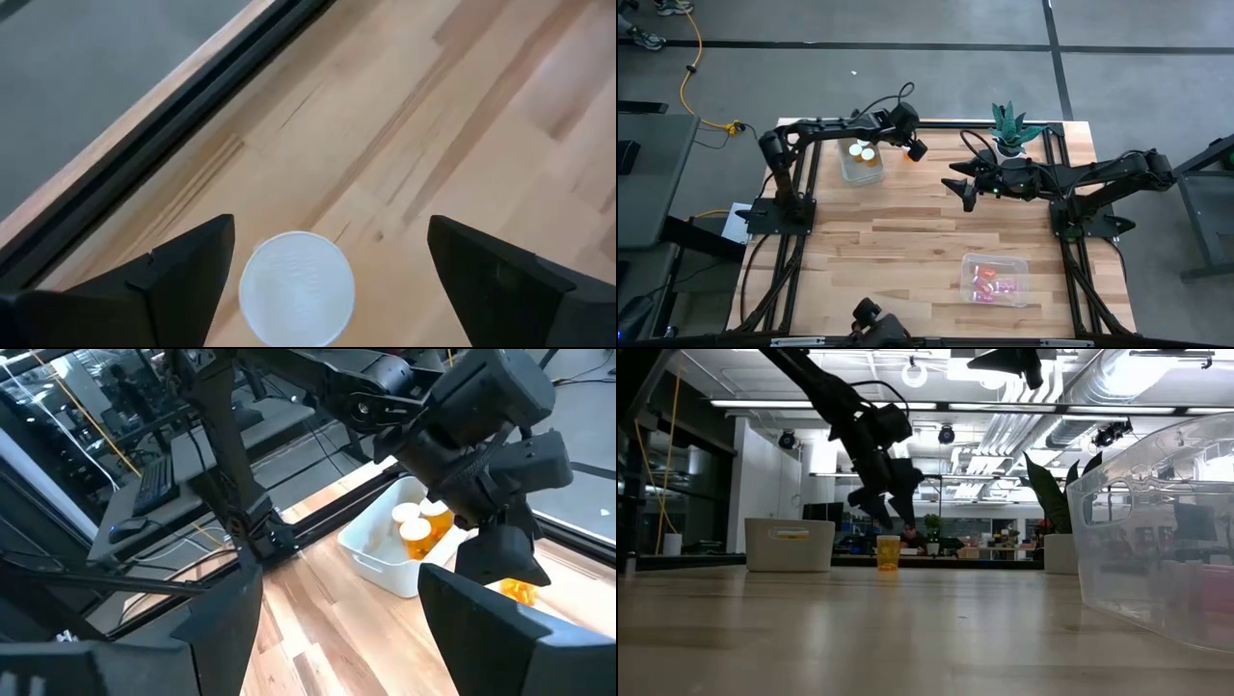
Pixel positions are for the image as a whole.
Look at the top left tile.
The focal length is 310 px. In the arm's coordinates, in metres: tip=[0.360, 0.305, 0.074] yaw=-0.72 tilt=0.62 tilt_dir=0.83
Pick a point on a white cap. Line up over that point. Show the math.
White cap: at (295, 287)
Spot straight below the gripper: (335, 234)
Error right in the image ≈ -0.015 m
Error up in the image ≈ -0.020 m
Image right, in the arm's axes = (cos(yaw), sin(yaw)) = (cos(-0.72), sin(-0.72)) = (0.752, -0.659)
Image up, in the arm's axes = (-sin(yaw), cos(yaw)) = (0.659, 0.752)
Move = error right · image right + error up · image up = -0.015 · (0.752, -0.659) + (-0.020) · (0.659, 0.752) = (-0.024, -0.005) m
Goal = tip + move = (0.360, 0.305) + (-0.024, -0.005) = (0.336, 0.300) m
Distance to move = √((-0.024)² + (-0.005)²) = 0.025 m
Lined up to begin with (within 0.02 m)? 0.025 ≥ 0.02, so no
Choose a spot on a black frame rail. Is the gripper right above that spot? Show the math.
Black frame rail: at (183, 106)
Spot straight below the gripper: (335, 234)
Error right in the image ≈ -0.088 m
Error up in the image ≈ 0.082 m
Image right, in the arm's axes = (cos(yaw), sin(yaw)) = (cos(-0.72), sin(-0.72)) = (0.752, -0.659)
Image up, in the arm's axes = (-sin(yaw), cos(yaw)) = (0.659, 0.752)
Move = error right · image right + error up · image up = -0.088 · (0.752, -0.659) + 0.082 · (0.659, 0.752) = (-0.012, 0.120) m
Goal = tip + move = (0.360, 0.305) + (-0.012, 0.120) = (0.348, 0.425) m
Distance to move = √((-0.012)² + 0.120²) = 0.121 m
Lined up (within 0.02 m)? 0.121 ≥ 0.02, so no
